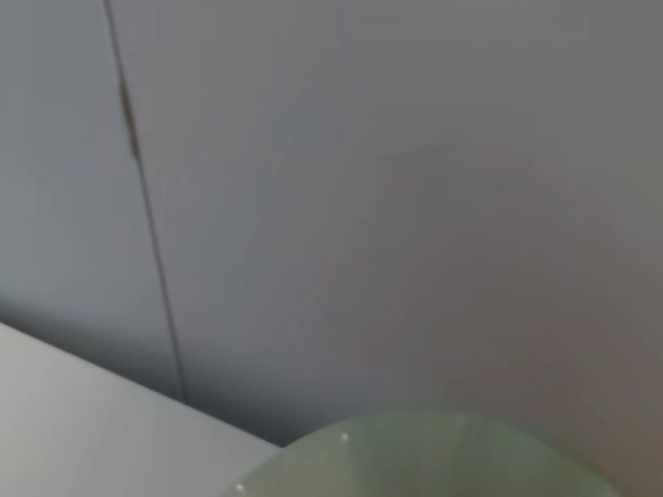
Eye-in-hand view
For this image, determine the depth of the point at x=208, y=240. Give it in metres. 0.499 m.
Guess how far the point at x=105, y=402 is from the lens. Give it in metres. 0.564 m.
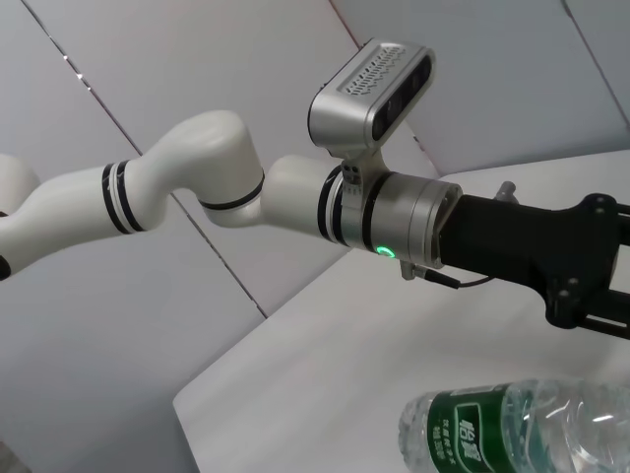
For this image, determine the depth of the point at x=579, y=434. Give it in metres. 0.330 m.
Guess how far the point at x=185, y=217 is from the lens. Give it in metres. 0.920 m.
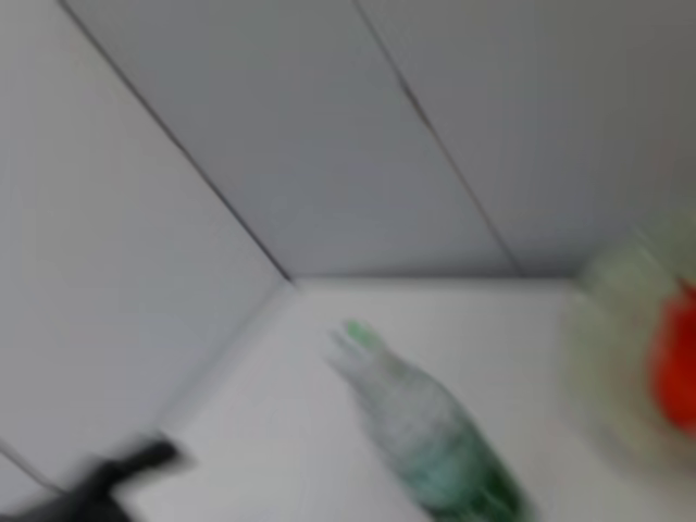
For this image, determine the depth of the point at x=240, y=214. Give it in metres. 0.920 m.
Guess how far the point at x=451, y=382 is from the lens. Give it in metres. 0.613 m.
